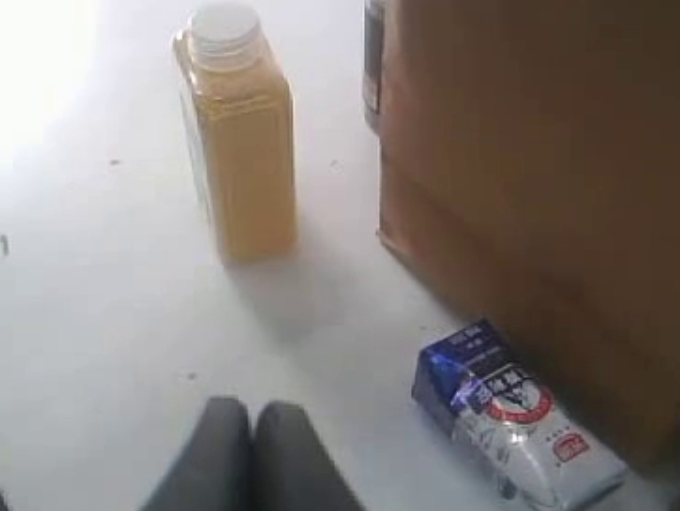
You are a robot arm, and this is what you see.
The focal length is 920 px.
How far does the camera sit from the point at (4, 124)? Tell me briefly.
Looks like 68.2 cm.
I want to know how far the point at (87, 188) is from the camera. Answer in a sentence.
I'd estimate 63.2 cm.
dist the point at (419, 284) to the point at (226, 100)? Answer in a sentence.
It's about 17.0 cm.
Which would the camera see as farther away: the point at (419, 284) or the point at (431, 510)? Answer in a sentence.
The point at (419, 284) is the more distant one.
What's the depth of the point at (209, 258) in this frame? Answer in a sentence.
The point at (209, 258) sits about 58.5 cm away.
Give me the depth of the point at (652, 466). Answer in a sentence.
It's 47.8 cm away.
